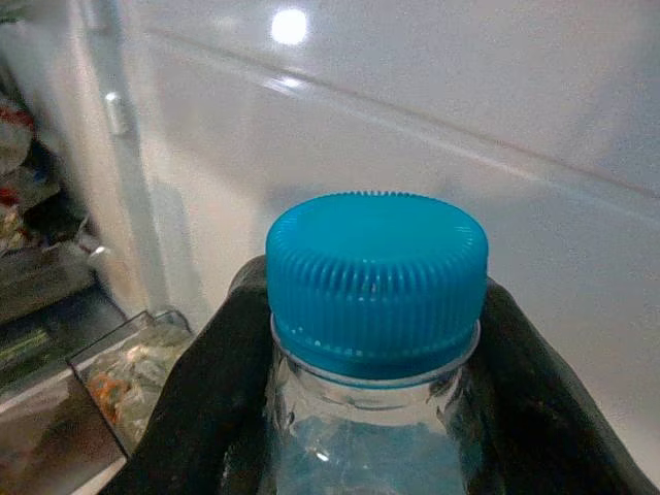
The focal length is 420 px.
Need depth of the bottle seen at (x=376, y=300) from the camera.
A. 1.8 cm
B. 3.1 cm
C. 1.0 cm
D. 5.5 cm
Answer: D.
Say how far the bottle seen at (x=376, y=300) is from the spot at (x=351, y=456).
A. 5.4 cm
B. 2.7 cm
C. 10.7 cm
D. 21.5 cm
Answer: B.
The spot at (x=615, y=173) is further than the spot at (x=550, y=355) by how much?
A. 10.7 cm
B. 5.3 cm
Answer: B.
